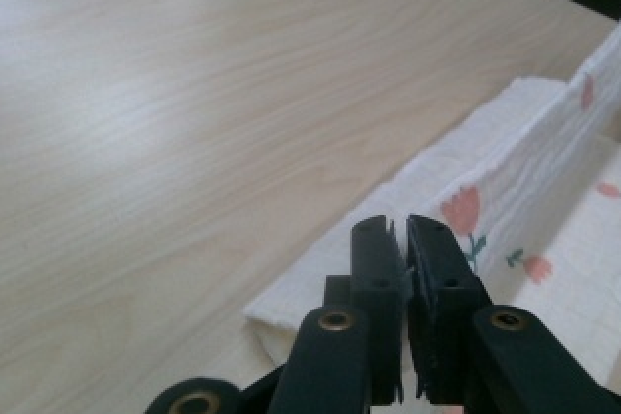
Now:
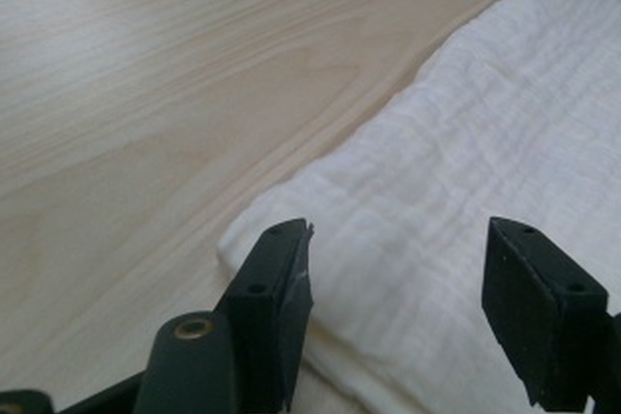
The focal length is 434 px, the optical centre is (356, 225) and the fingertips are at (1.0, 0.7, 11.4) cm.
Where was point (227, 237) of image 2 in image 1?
[261, 310]
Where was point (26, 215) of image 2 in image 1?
[124, 296]
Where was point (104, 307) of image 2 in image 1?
[174, 362]
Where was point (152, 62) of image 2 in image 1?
[209, 183]
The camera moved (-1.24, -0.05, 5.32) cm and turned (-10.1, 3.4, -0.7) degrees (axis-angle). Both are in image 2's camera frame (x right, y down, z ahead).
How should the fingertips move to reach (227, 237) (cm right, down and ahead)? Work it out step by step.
Same point in image 1: (261, 310)
Lens distortion: small
With the camera's turn undone = (261, 310) rotated by (10.1, -3.4, 0.7) degrees = (235, 232)
Shift in x = 235 - 227 = 8 px, too small to triangulate
Depth by eye: about 13.7 cm
Right of the camera = (x - centre x) * depth / focal length = (227 - 356) * 13.7 / 434 = -4.1 cm
Down from the camera = (y - centre y) * depth / focal length = (237 - 225) * 13.7 / 434 = 0.4 cm
From the fingertips = (right, down, depth) - fingertips = (-4.1, 0.4, 13.7) - (1.0, 0.7, 11.4) = (-5.1, -0.3, 2.3) cm
Would the fingertips close on that exact spot? no
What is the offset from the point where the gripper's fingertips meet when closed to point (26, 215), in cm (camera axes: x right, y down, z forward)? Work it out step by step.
Same point in image 1: (124, 296)
Lens distortion: small
With the camera's turn undone = (124, 296) rotated by (10.1, -3.4, 0.7) degrees = (93, 217)
Shift in x = 93 - 26 = 67 px
Pixels from centre = 93 - 356 = -263 px
Depth = (focal length * move right - pixels from centre * move ahead) / shift = (434 * (-1.24) - (-263) * 5.32) / 67 = (-538.16 - (-1399.16)) / 67 = 861 / 67 = 12.9 cm
Right of the camera = (x - centre x) * depth / focal length = (26 - 356) * 12.9 / 434 = -9.8 cm
Down from the camera = (y - centre y) * depth / focal length = (215 - 225) * 12.9 / 434 = -0.3 cm
From the fingertips = (right, down, depth) - fingertips = (-9.8, -0.3, 12.9) - (1.0, 0.7, 11.4) = (-10.8, -1.0, 1.5) cm
Would the fingertips close on that exact spot? no
